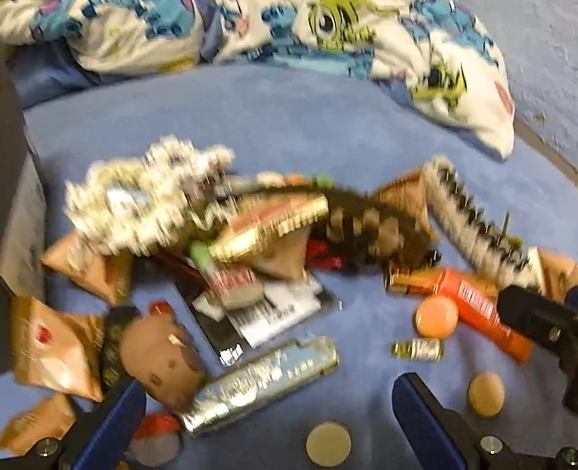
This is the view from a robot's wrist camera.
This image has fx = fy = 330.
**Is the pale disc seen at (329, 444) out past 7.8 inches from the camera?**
no

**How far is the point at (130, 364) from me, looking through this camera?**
about 4.7 inches

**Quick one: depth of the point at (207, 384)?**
about 5.2 inches

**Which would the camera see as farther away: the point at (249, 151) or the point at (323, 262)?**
the point at (249, 151)

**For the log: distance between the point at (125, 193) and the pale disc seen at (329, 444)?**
about 6.4 inches

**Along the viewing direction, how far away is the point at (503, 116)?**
about 14.4 inches

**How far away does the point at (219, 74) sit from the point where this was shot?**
about 20.1 inches

